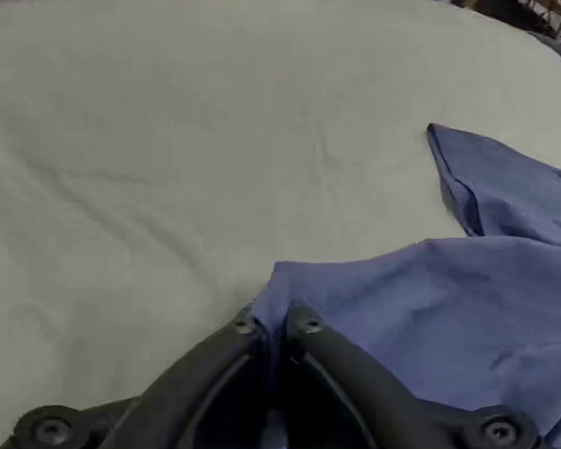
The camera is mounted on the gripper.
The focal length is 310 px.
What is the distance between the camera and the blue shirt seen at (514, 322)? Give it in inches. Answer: The camera is 6.4 in from the blue shirt seen at (514, 322).
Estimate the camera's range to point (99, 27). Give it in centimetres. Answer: Roughly 33.7 cm.
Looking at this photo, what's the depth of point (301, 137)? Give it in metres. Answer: I'd estimate 0.255 m.
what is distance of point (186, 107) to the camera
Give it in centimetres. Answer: Roughly 25.8 cm from the viewpoint.
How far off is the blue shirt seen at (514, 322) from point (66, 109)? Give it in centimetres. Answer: Just about 40.2 cm.
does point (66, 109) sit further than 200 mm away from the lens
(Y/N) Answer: Y
